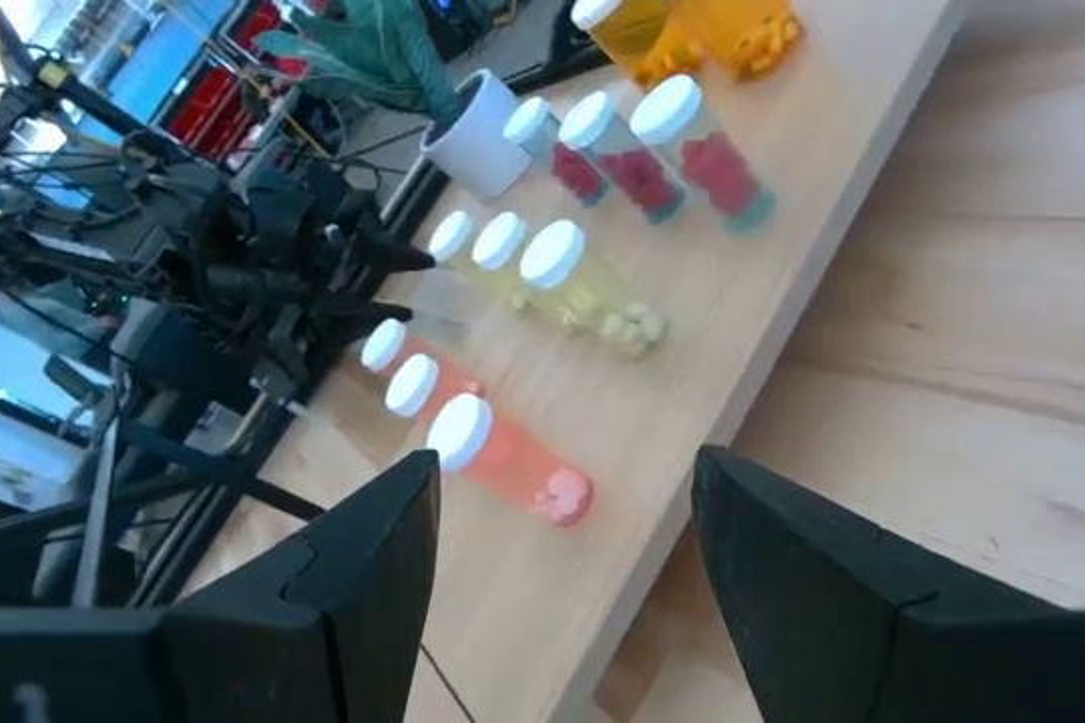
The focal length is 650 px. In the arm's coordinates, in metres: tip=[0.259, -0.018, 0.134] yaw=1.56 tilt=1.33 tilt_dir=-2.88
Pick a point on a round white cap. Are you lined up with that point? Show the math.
Round white cap: pixel (668, 109)
Going straight down, the gripper lands at: (953, 708)
Gap right in the picture ≈ 0.032 m (measured in the arm's xy plane; from this camera angle, the point appears left of the landing spot)
Gap up in the picture ≈ 0.167 m
Picture right, in the arm's axes = (cos(yaw), sin(yaw)) = (cos(1.56), sin(1.56)) = (0.011, 1.000)
Picture up, in the arm's axes = (-sin(yaw), cos(yaw)) = (-1.000, 0.011)
Move = gap right × picture right + gap up × picture up = 0.032 × (0.011, 1.000) + 0.167 × (-1.000, 0.011) = (-0.167, 0.034) m
Goal = tip + move = (0.259, -0.018) + (-0.167, 0.034) = (0.092, 0.016) m
Length of the move = √((-0.167)² + 0.034²) = 0.170 m
Lined up (within 0.02 m)? 0.170 ≥ 0.02, so no
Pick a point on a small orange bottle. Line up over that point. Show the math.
Small orange bottle: pixel (485, 444)
Going straight down, the gripper lands at: (953, 708)
Gap right in the picture ≈ -0.072 m
Gap up in the picture ≈ 0.079 m
Picture right, in the arm's axes = (cos(yaw), sin(yaw)) = (cos(1.56), sin(1.56)) = (0.011, 1.000)
Picture up, in the arm's axes = (-sin(yaw), cos(yaw)) = (-1.000, 0.011)
Move = gap right × picture right + gap up × picture up = -0.072 × (0.011, 1.000) + 0.079 × (-1.000, 0.011) = (-0.080, -0.071) m
Goal = tip + move = (0.259, -0.018) + (-0.080, -0.071) = (0.179, -0.089) m
Length of the move = √((-0.080)² + (-0.071)²) = 0.107 m
Lined up to begin with (within 0.02 m)? 0.107 ≥ 0.02, so no
